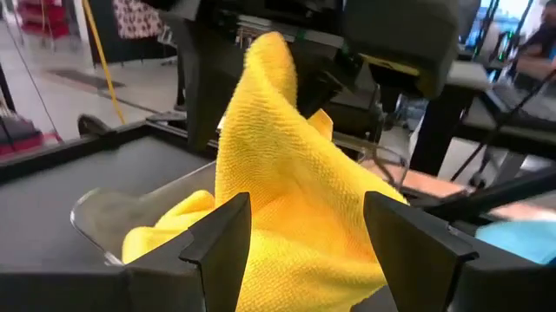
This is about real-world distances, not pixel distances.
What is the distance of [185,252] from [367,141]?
1.103 ft

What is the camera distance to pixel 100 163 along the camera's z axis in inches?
16.46

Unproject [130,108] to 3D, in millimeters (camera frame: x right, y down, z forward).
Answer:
(-1673, -562, 3128)

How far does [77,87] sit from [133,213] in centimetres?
428.5

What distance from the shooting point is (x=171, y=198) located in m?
0.234

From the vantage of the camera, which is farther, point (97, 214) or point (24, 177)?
point (24, 177)

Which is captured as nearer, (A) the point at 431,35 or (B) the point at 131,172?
(A) the point at 431,35

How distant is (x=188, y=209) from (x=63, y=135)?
2.700 m

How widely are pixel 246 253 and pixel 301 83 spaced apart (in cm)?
9.1

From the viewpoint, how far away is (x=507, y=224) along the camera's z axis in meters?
0.292

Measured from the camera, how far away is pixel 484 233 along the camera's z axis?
287mm

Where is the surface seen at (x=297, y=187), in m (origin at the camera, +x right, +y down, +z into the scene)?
(0.007, 0.013, 0.123)

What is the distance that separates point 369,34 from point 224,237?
0.087 metres

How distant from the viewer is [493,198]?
1.005ft

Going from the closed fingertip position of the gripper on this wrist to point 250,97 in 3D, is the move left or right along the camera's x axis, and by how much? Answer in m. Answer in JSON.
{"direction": "left", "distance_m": 0.022}

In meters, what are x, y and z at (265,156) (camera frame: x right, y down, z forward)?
(-0.006, -0.001, 0.118)

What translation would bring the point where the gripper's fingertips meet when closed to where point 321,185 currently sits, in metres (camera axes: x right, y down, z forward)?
(0.007, -0.008, 0.005)

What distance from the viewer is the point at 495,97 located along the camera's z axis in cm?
68.3

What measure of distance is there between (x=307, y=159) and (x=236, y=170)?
0.034 meters

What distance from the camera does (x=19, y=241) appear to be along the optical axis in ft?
0.889

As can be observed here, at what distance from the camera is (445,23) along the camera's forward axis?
0.093 metres

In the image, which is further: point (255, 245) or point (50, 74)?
point (50, 74)

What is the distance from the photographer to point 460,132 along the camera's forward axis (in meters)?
0.658

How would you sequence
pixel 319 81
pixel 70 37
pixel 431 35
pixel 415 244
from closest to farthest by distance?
1. pixel 415 244
2. pixel 431 35
3. pixel 319 81
4. pixel 70 37

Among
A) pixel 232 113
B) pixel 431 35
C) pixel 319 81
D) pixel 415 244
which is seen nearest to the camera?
pixel 415 244

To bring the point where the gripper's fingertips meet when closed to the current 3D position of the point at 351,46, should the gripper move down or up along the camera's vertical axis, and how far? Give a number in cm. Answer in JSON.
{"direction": "up", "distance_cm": 6.2}

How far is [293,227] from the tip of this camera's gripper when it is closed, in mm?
21
